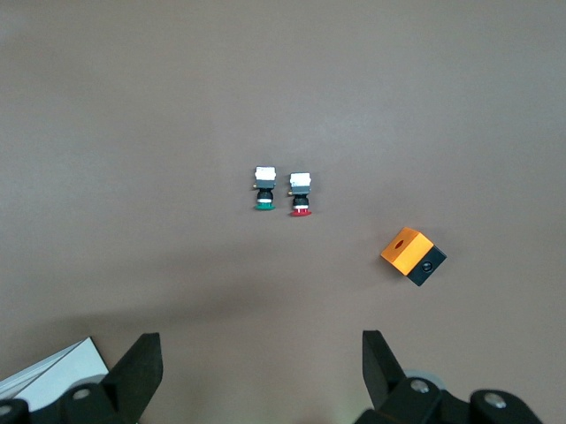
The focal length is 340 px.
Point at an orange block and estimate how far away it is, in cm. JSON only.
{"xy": [408, 249], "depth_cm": 57.7}
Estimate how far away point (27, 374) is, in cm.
59.6
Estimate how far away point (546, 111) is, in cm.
62.6
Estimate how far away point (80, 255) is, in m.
0.65
